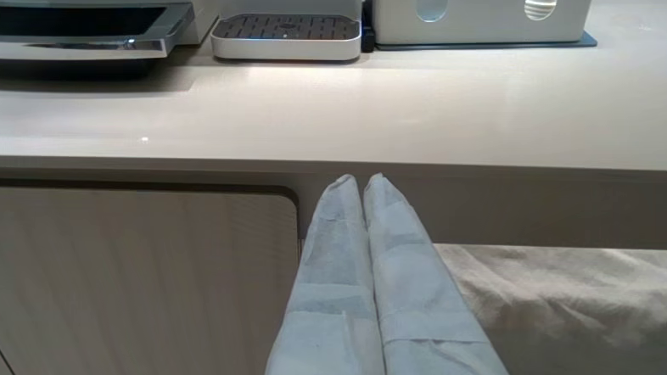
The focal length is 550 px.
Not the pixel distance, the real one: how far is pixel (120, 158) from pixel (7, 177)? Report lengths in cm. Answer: approx. 12.5 cm
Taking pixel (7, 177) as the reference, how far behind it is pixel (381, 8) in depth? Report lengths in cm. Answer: approx. 17.4 cm
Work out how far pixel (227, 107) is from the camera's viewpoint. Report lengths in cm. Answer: approx. 60.1 cm
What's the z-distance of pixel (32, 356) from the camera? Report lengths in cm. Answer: approx. 70.0 cm
